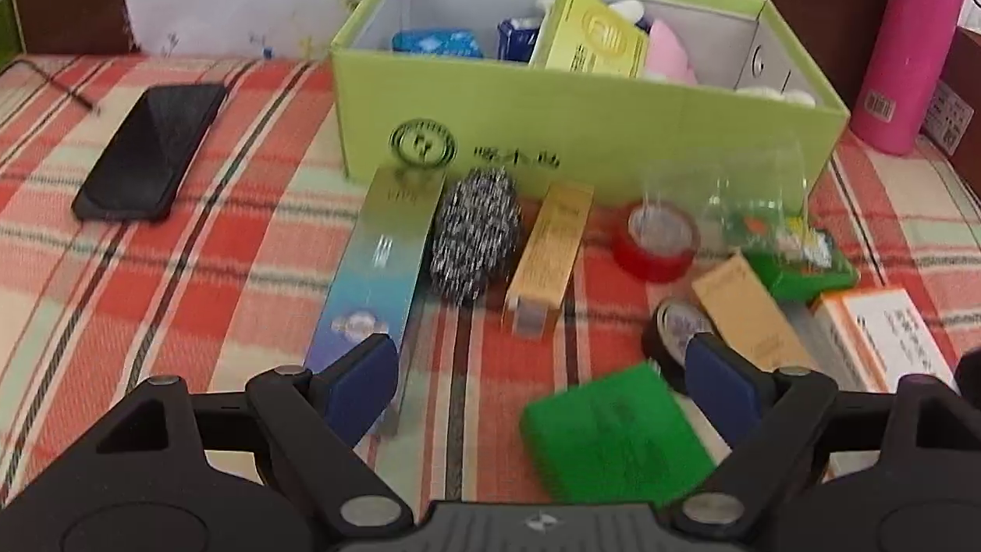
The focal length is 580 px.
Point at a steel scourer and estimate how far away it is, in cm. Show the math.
Position in the image: (474, 241)
Edges: (433, 226), (518, 247)
Size in pixels = √((518 − 433)² + (247 − 226)²) = 88 px
Real size ≈ 4.1 cm
Distance from the camera = focal length × real size ÷ size in pixels = 580 × 4.1 ÷ 88 = 27.0 cm
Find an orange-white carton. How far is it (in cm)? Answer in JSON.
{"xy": [884, 344], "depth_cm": 26.0}
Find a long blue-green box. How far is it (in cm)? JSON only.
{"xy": [382, 265], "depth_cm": 25.5}
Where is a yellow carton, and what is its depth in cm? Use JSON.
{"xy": [591, 44], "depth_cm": 34.4}
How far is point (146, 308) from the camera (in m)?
0.237
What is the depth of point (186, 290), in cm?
25.0
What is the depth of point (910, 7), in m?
0.367
